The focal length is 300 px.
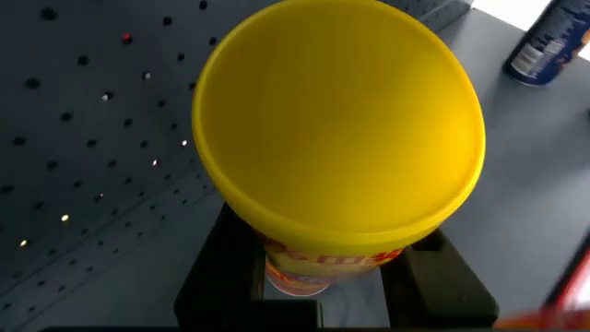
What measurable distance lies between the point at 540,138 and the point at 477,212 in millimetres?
147

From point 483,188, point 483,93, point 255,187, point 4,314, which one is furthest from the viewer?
point 483,93

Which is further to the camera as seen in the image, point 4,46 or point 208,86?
point 4,46

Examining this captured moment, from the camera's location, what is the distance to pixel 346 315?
25.4 cm

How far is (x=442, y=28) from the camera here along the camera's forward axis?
0.478 m

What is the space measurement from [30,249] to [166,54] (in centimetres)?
17.6

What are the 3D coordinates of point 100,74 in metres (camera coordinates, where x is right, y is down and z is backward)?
(-0.122, -0.061, -0.185)

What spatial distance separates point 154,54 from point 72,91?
5.4cm

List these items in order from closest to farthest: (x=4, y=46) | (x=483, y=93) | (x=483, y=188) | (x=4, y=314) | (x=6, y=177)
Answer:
(x=4, y=46) < (x=6, y=177) < (x=4, y=314) < (x=483, y=188) < (x=483, y=93)

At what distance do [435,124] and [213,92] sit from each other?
5.0 centimetres

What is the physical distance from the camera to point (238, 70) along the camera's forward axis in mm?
69

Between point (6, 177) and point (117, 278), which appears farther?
point (117, 278)

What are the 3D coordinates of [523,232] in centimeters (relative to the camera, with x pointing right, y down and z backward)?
(22.2, 5.9, -29.2)

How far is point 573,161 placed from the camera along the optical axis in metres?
0.340

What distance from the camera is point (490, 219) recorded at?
0.301 m

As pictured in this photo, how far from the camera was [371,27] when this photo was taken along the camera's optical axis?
2.90 inches

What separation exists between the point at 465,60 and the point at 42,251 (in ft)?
1.786

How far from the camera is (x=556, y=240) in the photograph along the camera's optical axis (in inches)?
11.31

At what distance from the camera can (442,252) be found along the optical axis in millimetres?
79

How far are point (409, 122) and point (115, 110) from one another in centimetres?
20.5

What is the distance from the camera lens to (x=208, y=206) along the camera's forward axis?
30.9 cm

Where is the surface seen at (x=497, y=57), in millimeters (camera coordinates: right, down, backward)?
(303, -172, -447)

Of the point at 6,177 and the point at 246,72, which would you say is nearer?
the point at 246,72
